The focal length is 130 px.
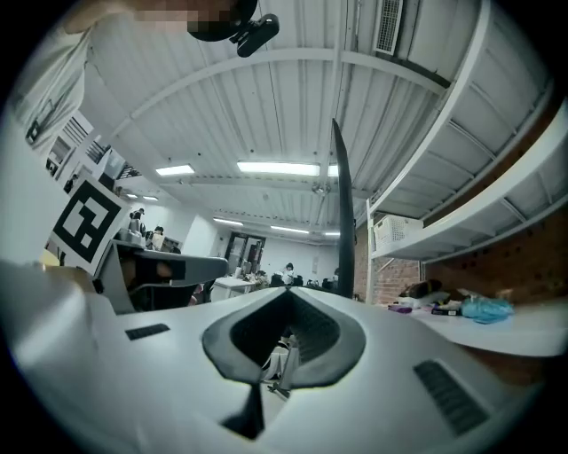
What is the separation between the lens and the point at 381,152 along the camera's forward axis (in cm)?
152.7

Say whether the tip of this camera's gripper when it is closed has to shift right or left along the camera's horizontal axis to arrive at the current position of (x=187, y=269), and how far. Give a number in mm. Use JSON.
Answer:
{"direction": "left", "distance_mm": 89}

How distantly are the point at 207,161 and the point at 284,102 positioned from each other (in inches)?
77.16

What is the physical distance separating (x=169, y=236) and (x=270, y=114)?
15.638ft

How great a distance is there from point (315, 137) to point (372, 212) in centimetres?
123.9

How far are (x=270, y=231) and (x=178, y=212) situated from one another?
3336 millimetres

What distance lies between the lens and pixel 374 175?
77.15 inches

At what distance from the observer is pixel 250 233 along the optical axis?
435.8 cm

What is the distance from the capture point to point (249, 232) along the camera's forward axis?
14.316 feet

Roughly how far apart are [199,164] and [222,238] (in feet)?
8.56

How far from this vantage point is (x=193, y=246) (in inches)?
151.60

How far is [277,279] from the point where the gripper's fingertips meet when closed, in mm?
3315

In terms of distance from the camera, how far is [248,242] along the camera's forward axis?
4.30 metres

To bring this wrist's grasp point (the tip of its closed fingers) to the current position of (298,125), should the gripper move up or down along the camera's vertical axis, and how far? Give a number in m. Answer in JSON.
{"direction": "up", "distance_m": 1.328}

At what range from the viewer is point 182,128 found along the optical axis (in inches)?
62.61

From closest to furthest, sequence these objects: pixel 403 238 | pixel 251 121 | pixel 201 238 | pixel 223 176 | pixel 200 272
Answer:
pixel 200 272, pixel 403 238, pixel 251 121, pixel 223 176, pixel 201 238

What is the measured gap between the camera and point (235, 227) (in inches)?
171.80

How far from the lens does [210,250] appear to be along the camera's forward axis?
13.625ft

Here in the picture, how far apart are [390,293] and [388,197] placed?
1319mm

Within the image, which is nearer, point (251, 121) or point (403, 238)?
point (403, 238)

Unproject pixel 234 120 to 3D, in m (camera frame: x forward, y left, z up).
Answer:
(1.508, 0.740, 1.450)

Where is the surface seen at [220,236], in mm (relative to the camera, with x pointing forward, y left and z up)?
(4325, 2333, -420)

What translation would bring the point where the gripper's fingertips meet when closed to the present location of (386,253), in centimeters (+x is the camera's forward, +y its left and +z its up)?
(69.4, -69.6, -15.0)

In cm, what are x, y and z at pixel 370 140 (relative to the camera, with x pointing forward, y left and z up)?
(142.5, -108.7, 110.4)

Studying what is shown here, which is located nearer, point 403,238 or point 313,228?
point 403,238

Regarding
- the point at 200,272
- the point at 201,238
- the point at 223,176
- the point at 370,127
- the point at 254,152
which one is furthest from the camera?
the point at 201,238

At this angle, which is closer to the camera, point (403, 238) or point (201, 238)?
point (403, 238)
